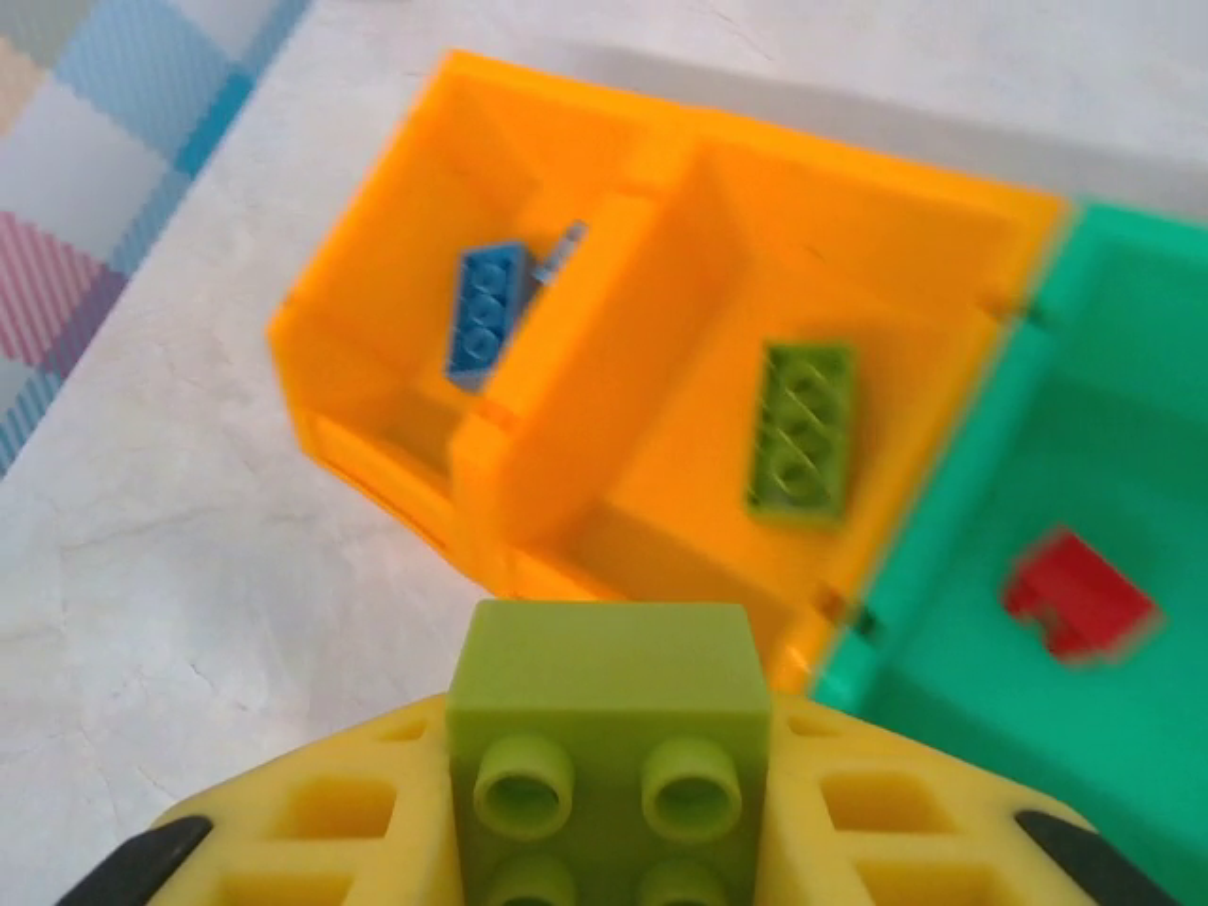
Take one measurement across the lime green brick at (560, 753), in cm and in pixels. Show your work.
True size: about 3.1 cm
Edge pixels: (448, 753), (769, 753)
Size in pixels = 769 - 448 = 321 px
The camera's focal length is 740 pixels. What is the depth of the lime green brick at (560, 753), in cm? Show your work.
Distance = focal length * true size / size in pixels = 740 * 3.1 / 321 = 7.1 cm
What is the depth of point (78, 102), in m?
0.47
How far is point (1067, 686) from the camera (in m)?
0.22
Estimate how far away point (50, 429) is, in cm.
46.8
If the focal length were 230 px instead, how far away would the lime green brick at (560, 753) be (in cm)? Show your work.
Distance = focal length * true size / size in pixels = 230 * 3.1 / 321 = 2.2 cm
